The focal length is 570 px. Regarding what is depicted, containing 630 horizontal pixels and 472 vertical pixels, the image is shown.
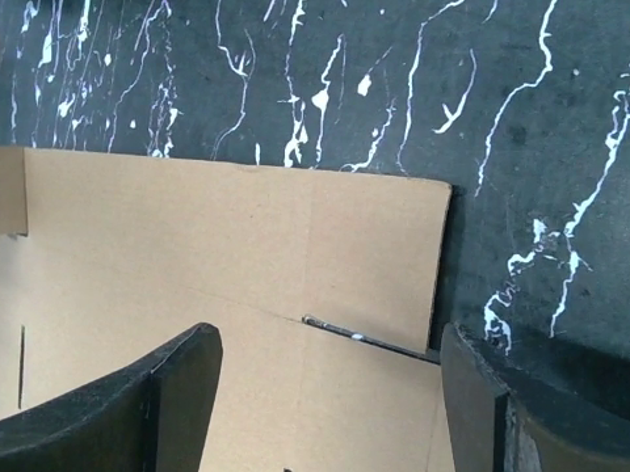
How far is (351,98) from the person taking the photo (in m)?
0.211

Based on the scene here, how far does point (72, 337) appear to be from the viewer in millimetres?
349

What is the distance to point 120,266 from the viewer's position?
31.5cm

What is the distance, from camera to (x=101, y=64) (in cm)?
33.7

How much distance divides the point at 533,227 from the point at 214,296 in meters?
0.149

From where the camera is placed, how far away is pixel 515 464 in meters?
0.081

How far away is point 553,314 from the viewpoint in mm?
157

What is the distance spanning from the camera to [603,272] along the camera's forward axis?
149 millimetres

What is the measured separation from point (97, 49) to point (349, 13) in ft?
0.617

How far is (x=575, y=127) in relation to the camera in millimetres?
156

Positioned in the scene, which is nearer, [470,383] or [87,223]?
[470,383]

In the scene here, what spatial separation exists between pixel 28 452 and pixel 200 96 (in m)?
0.227

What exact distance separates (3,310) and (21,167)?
107 mm

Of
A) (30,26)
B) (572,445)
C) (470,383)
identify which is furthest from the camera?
(30,26)

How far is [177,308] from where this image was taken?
0.915ft

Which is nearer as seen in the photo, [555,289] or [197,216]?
[555,289]

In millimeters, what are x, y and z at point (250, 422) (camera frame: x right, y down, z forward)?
(-27, 80, 242)

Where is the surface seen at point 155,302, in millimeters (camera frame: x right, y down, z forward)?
(-80, 34, 292)

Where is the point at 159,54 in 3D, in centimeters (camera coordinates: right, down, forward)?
(-7.8, -9.1, 29.8)

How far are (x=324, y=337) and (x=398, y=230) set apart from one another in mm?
52

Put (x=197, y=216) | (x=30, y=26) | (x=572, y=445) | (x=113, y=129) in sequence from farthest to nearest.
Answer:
(x=30, y=26) → (x=113, y=129) → (x=197, y=216) → (x=572, y=445)

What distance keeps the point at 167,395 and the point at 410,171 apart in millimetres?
116

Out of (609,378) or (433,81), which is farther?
(433,81)
